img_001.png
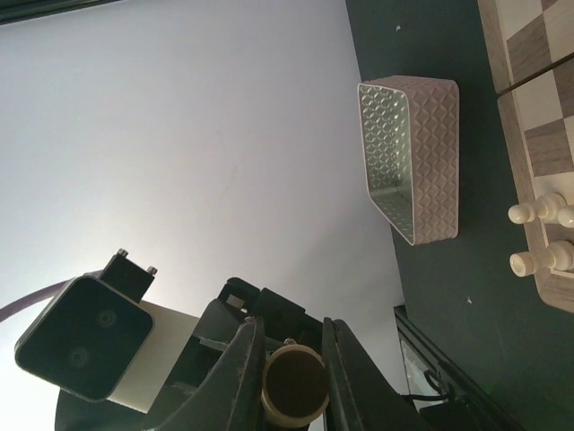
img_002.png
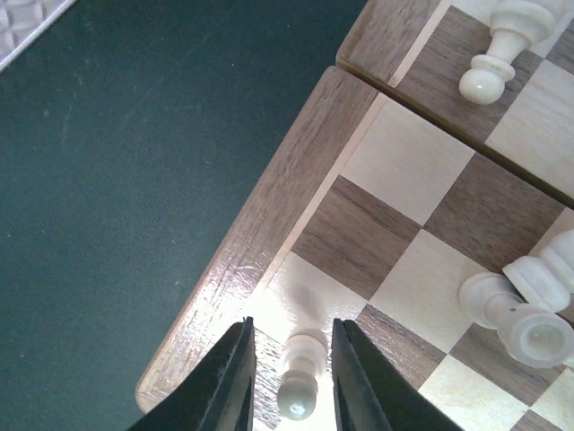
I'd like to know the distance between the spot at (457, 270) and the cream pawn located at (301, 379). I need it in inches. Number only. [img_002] 2.3
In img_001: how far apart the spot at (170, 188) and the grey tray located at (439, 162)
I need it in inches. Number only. 20.6
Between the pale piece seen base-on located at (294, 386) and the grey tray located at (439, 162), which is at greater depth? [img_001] grey tray
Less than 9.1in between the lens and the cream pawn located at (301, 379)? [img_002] yes
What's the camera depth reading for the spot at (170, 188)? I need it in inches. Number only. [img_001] 27.8
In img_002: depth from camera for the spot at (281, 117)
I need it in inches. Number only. 5.4
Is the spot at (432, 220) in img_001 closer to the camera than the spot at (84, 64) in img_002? no
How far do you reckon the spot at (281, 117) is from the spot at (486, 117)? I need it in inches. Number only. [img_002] 2.8
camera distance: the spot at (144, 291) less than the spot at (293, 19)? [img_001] yes
